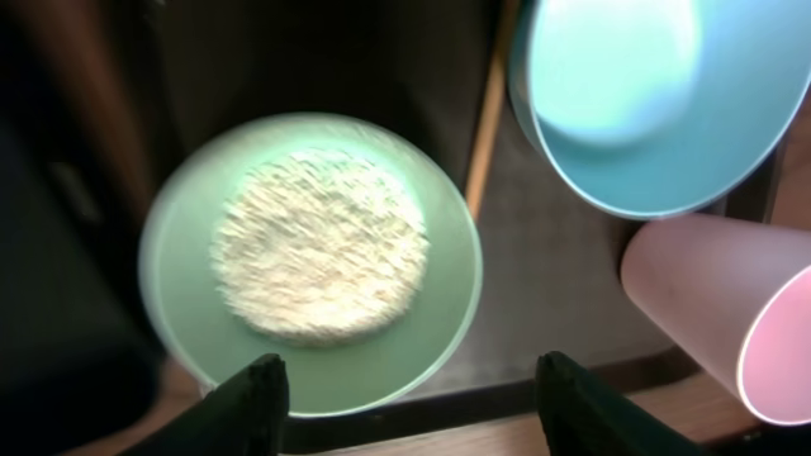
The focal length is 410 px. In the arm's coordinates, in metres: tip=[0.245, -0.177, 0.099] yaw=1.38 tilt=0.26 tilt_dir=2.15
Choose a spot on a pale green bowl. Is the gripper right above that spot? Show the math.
Pale green bowl: at (350, 378)
Spot straight below the gripper: (365, 240)
Error right in the image ≈ -0.010 m
Error up in the image ≈ -0.052 m
Image right, in the arm's axes = (cos(yaw), sin(yaw)) = (cos(1.38), sin(1.38)) = (0.190, 0.982)
Image up, in the arm's axes = (-sin(yaw), cos(yaw)) = (-0.982, 0.190)
Move = error right * image right + error up * image up = -0.010 * (0.190, 0.982) + (-0.052) * (-0.982, 0.190) = (0.049, -0.020) m
Goal = tip + move = (0.245, -0.177) + (0.049, -0.020) = (0.294, -0.197) m
Length of the move = sqrt(0.049^2 + (-0.020)^2) = 0.053 m
Lined up (within 0.02 m)? 0.053 >= 0.02, so no
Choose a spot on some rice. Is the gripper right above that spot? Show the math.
Rice: at (319, 248)
Spot straight below the gripper: (365, 240)
Error right in the image ≈ -0.021 m
Error up in the image ≈ -0.003 m
Image right, in the arm's axes = (cos(yaw), sin(yaw)) = (cos(1.38), sin(1.38)) = (0.190, 0.982)
Image up, in the arm's axes = (-sin(yaw), cos(yaw)) = (-0.982, 0.190)
Move = error right * image right + error up * image up = -0.021 * (0.190, 0.982) + (-0.003) * (-0.982, 0.190) = (-0.001, -0.021) m
Goal = tip + move = (0.245, -0.177) + (-0.001, -0.021) = (0.244, -0.198) m
Length of the move = sqrt((-0.001)^2 + (-0.021)^2) = 0.021 m
Lined up (within 0.02 m)? 0.021 >= 0.02, so no
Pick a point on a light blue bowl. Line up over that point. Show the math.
Light blue bowl: at (651, 179)
Spot straight below the gripper: (365, 240)
Error right in the image ≈ 0.122 m
Error up in the image ≈ 0.033 m
Image right, in the arm's axes = (cos(yaw), sin(yaw)) = (cos(1.38), sin(1.38)) = (0.190, 0.982)
Image up, in the arm's axes = (-sin(yaw), cos(yaw)) = (-0.982, 0.190)
Move = error right * image right + error up * image up = 0.122 * (0.190, 0.982) + 0.033 * (-0.982, 0.190) = (-0.009, 0.126) m
Goal = tip + move = (0.245, -0.177) + (-0.009, 0.126) = (0.236, -0.051) m
Length of the move = sqrt((-0.009)^2 + 0.126^2) = 0.126 m
Lined up to begin with (within 0.02 m)? 0.126 >= 0.02, so no
